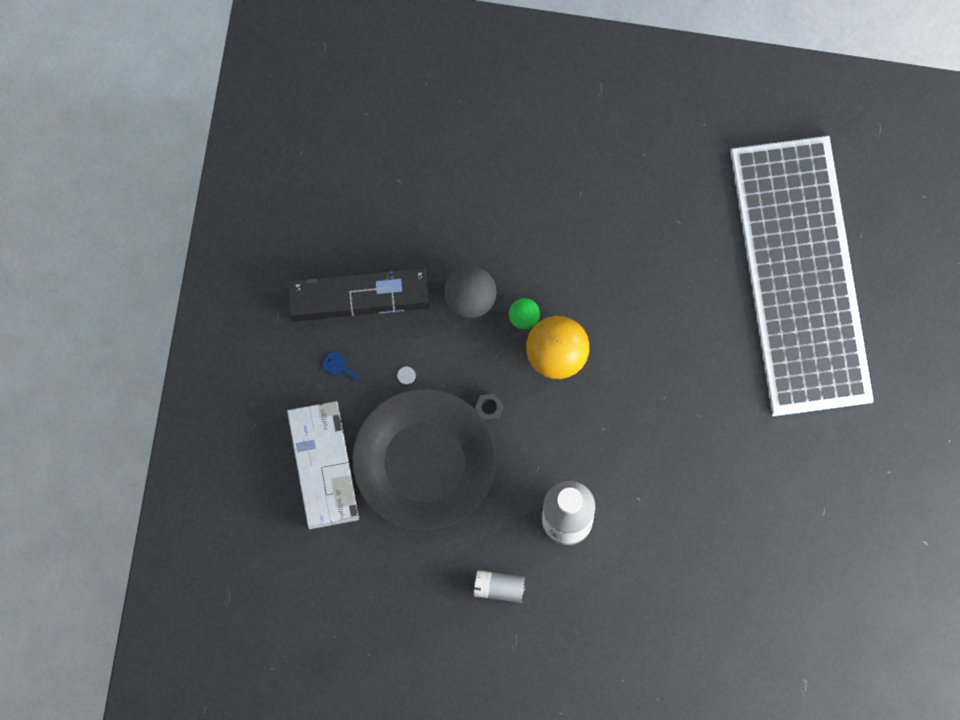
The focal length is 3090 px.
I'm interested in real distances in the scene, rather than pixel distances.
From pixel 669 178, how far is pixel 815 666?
2.183 feet

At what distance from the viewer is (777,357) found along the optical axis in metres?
3.984

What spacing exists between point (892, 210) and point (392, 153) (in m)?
0.660

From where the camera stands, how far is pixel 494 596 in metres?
3.914

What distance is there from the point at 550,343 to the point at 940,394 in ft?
1.682

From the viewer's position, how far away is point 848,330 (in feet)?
13.095

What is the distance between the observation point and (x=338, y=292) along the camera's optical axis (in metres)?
3.984

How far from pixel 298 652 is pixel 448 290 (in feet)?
1.643

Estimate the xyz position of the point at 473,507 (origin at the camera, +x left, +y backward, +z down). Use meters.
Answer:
(0.008, -3.939, 0.188)

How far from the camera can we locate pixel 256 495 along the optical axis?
156.18 inches

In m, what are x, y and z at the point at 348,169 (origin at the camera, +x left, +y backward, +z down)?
(0.173, -4.057, -0.250)

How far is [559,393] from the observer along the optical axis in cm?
399.3

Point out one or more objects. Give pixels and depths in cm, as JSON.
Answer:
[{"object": "box", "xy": [358, 294], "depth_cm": 398.3}]

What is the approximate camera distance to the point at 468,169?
405.7 centimetres

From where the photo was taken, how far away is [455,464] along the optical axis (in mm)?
3970
